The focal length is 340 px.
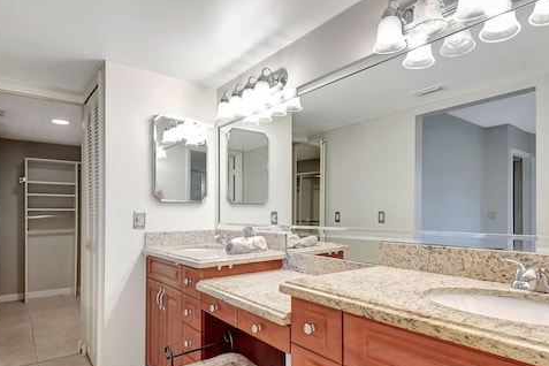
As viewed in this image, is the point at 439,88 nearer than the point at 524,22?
No

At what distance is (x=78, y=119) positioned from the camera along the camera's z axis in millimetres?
3646

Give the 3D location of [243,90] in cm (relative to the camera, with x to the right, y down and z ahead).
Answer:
(-21, -62, 235)

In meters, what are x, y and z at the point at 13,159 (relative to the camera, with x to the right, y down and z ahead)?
(-3.44, -0.30, 4.54)

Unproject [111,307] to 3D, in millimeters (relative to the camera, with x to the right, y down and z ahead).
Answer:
(-1102, 846, 2252)

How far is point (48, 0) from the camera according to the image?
5.48ft

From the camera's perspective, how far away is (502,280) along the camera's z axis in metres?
1.14

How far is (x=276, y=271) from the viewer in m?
2.07

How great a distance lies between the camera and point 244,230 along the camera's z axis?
2402 mm

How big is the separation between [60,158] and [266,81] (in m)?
3.96

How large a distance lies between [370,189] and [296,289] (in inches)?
32.1

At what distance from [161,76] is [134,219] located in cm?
106

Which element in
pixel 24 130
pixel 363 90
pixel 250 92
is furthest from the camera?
pixel 24 130

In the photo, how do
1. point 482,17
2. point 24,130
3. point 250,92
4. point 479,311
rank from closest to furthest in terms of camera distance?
point 479,311 < point 482,17 < point 250,92 < point 24,130

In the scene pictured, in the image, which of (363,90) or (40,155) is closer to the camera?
(363,90)

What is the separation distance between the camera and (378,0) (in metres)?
1.61

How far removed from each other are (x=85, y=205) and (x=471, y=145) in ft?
9.42

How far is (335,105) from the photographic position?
193 centimetres

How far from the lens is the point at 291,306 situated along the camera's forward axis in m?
1.15

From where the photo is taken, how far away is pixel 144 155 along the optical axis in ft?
8.07

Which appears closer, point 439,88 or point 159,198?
point 439,88

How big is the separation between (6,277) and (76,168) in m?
1.66

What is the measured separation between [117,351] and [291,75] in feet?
7.06
